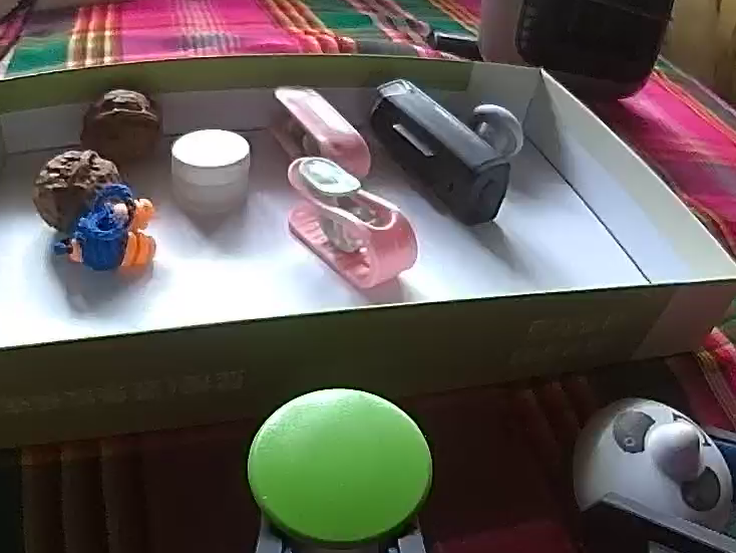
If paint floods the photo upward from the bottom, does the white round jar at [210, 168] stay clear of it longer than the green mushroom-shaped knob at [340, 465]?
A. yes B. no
A

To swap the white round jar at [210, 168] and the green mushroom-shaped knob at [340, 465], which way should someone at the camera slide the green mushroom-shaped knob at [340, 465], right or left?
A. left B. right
A

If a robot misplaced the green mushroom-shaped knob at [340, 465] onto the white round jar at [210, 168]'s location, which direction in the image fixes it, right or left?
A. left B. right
B

